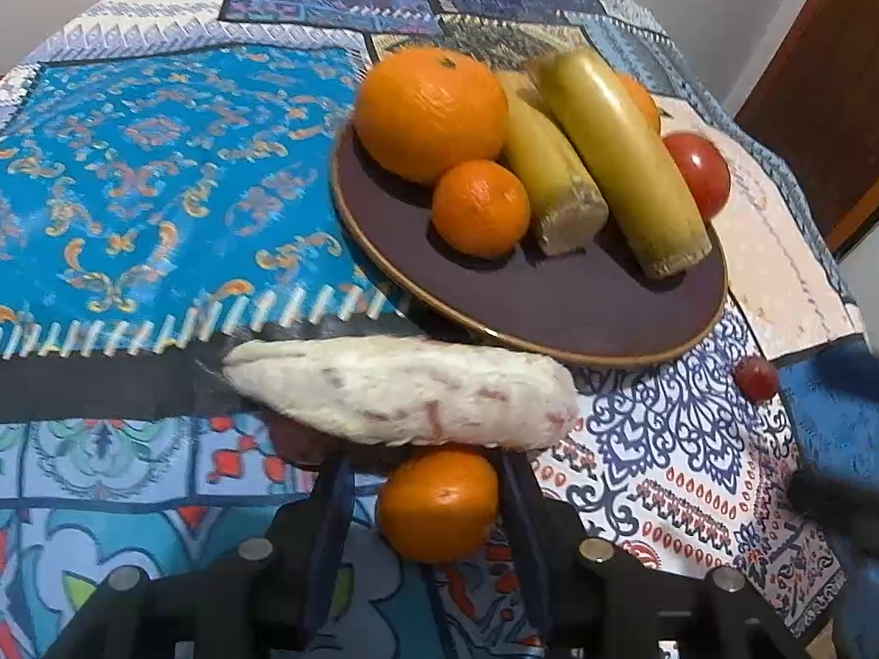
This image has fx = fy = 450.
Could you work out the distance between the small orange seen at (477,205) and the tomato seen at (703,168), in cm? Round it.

12 centimeters

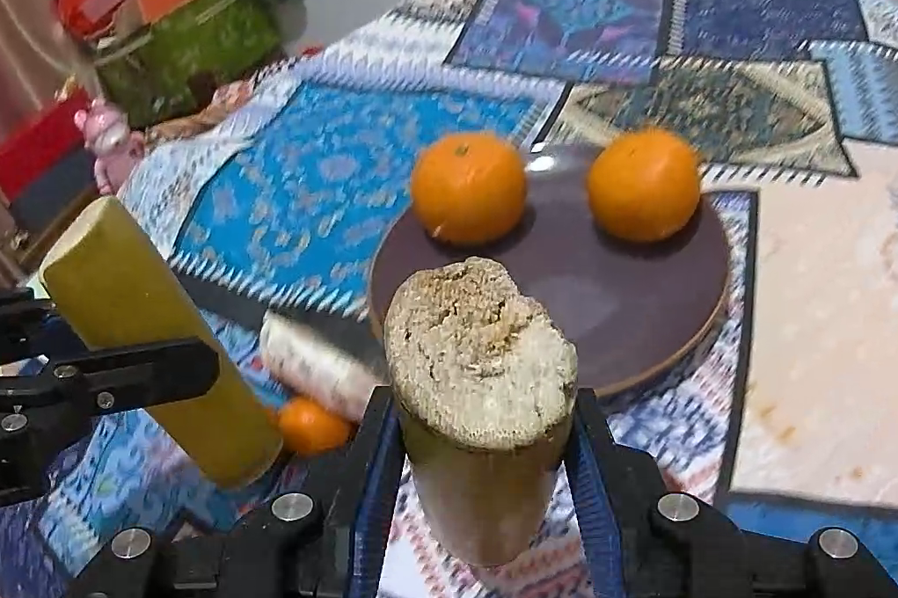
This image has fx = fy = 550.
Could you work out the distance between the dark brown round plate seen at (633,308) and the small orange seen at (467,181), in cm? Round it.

11 centimeters

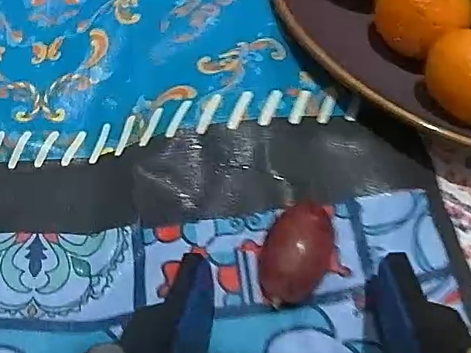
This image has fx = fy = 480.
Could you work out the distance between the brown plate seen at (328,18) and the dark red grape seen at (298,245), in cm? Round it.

10 centimeters

